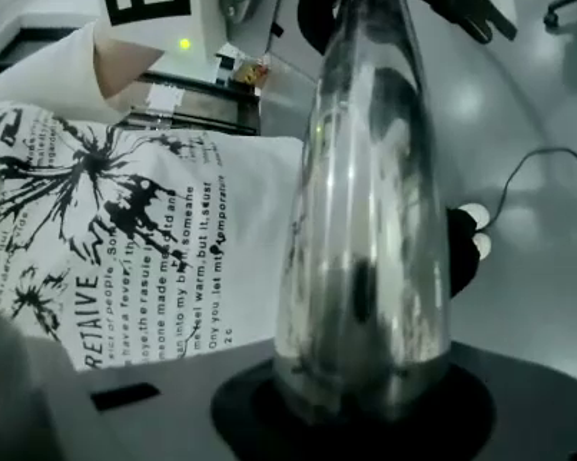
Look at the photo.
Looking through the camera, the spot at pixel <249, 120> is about 309.9 cm away.
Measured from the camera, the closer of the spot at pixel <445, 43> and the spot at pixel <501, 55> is the spot at pixel <501, 55>.
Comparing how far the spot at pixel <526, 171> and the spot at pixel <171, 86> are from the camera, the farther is the spot at pixel <171, 86>.
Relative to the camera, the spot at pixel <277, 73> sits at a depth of 270.7 cm.
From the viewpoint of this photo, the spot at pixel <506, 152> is 51.6 cm away.
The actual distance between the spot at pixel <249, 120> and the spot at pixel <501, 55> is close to 314.2 cm.
